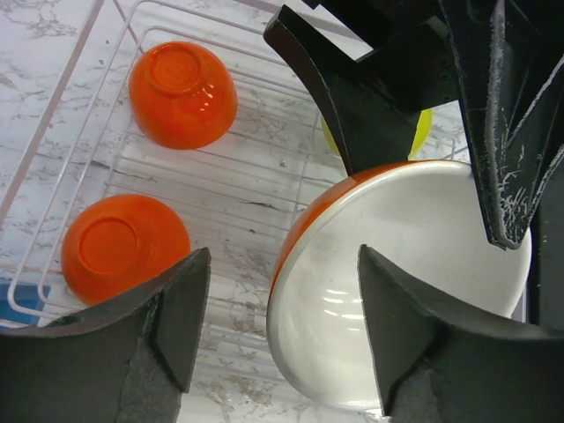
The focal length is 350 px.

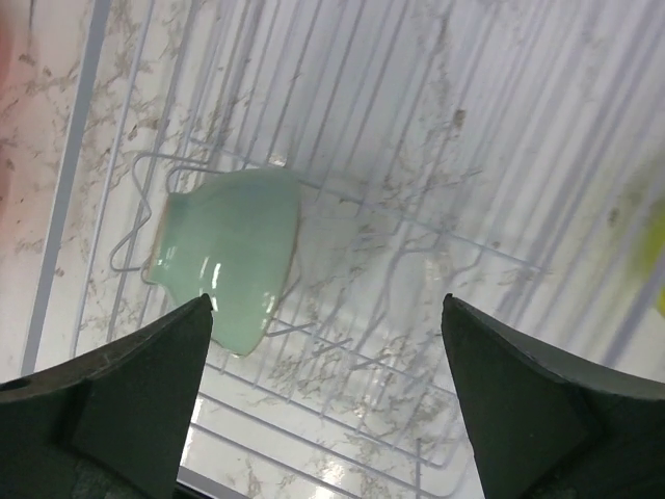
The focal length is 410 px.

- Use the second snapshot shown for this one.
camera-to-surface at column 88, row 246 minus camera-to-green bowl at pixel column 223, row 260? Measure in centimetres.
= 15.1
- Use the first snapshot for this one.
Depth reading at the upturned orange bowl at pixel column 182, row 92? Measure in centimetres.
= 30.8
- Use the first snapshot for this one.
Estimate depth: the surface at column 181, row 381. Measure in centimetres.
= 10.9
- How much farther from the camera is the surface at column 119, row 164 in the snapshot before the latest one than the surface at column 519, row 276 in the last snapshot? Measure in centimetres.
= 6.2
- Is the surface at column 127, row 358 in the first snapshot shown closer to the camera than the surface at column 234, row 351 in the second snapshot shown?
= yes
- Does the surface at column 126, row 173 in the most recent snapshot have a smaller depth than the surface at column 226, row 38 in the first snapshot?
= yes
